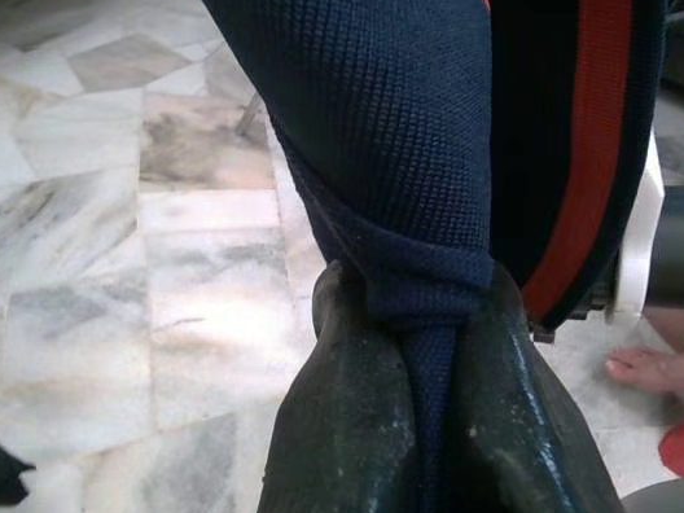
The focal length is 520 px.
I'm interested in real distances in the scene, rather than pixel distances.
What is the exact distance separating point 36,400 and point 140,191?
18.81 inches

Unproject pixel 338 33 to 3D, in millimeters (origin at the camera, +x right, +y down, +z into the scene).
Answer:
(0, -26, 60)

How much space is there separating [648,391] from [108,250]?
3.494ft

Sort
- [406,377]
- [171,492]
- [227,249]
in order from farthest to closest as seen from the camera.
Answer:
1. [227,249]
2. [171,492]
3. [406,377]

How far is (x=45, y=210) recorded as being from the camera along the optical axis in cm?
114.1

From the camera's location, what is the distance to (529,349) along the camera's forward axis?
6.3 cm

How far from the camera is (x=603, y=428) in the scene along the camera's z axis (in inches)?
33.85

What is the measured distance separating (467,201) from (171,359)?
3.098ft

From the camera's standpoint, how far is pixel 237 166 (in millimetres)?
1204

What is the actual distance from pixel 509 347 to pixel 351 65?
0.039m

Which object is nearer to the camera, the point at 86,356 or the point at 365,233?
the point at 365,233

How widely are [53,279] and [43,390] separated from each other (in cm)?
23.3

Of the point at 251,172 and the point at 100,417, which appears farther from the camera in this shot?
the point at 251,172

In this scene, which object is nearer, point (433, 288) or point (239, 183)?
point (433, 288)

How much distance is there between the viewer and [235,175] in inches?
46.74

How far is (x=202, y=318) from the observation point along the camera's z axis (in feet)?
3.212

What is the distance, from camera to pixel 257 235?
1.087 meters

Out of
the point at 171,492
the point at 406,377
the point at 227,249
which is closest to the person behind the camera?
the point at 406,377

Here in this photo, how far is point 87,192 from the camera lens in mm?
1168

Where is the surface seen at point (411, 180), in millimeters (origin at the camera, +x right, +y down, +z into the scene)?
(8, -9, 62)

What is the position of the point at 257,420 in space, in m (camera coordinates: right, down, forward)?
(-0.140, 0.272, 0.865)

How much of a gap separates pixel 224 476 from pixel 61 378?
34.6 cm

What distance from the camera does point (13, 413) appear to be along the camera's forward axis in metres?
0.886
